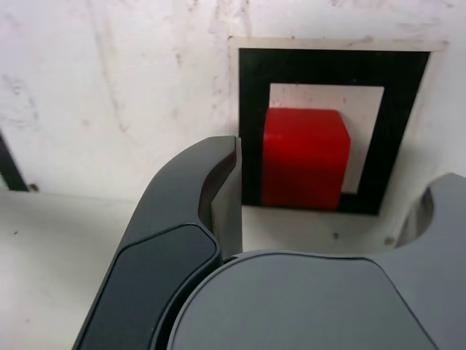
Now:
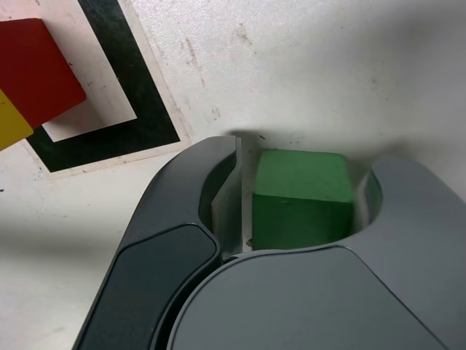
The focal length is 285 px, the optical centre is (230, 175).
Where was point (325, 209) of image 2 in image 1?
moved
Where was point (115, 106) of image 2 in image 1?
[351, 172]
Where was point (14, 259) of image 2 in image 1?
hidden
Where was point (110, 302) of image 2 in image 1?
on the gripper
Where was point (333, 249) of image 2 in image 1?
on the gripper
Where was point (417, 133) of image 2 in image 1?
out of view
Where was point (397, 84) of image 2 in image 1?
out of view
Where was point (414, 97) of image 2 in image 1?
out of view
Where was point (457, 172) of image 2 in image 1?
out of view
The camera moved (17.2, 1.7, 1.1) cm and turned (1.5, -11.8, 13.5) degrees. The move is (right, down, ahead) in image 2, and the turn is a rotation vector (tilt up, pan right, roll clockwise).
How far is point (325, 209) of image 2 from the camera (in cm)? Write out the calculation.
Same point in image 1: it moved, so can't triangulate
Estimated depth: about 10.9 cm
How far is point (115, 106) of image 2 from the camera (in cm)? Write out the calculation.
Same point in image 1: (351, 172)
Lens distortion: small
Without the rotation = (351, 172) rotated by (-1.5, 11.8, -13.5) degrees = (423, 141)
Parallax in x = 423 - 115 = 308 px
Pixels from centre = 423 - 230 = 193 px
Depth = (focal length * move right - pixels from centre * move ahead) / parallax = (285 * 17.2 - 193 * 1.1) / 308 = (4902 - 212.3) / 308 = 4689.7 / 308 = 15.2 cm
